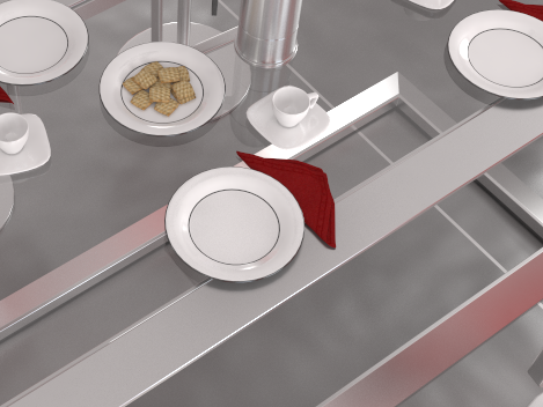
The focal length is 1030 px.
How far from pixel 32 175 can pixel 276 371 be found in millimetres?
1128

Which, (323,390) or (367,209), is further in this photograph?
(323,390)

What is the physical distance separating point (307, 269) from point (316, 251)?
4cm

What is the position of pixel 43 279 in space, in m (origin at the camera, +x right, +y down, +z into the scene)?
(-0.34, 0.11, 1.51)

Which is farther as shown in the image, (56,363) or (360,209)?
(360,209)

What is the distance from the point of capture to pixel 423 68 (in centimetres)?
184

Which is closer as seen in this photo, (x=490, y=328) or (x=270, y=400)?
(x=270, y=400)

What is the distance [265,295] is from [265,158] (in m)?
0.25

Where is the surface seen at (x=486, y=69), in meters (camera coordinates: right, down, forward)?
(0.37, -0.23, 1.84)

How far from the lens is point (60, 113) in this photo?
1.70m

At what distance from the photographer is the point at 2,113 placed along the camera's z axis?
162 cm

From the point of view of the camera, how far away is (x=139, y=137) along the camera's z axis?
5.54ft

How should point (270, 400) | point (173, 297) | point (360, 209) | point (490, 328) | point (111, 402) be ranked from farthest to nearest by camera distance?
point (490, 328), point (270, 400), point (360, 209), point (173, 297), point (111, 402)

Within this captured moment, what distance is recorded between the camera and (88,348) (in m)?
1.46

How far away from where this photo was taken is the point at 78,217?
1.58m

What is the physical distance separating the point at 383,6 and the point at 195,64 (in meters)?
0.38

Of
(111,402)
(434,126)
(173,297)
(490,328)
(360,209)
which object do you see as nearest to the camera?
(111,402)

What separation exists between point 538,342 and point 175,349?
1475 mm

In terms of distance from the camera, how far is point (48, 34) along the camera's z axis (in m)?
1.80

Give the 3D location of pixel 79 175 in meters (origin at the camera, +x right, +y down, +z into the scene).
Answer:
(-0.31, -0.05, 1.63)

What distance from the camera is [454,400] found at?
2.58 meters

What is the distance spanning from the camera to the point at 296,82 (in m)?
1.79

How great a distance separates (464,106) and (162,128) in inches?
20.4
